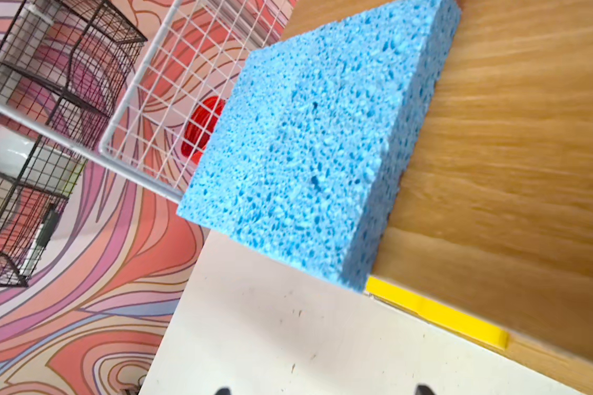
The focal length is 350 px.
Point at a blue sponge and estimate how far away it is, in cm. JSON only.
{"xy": [296, 180], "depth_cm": 16.0}
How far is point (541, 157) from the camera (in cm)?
10.9
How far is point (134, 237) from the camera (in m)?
0.676
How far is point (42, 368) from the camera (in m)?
0.609
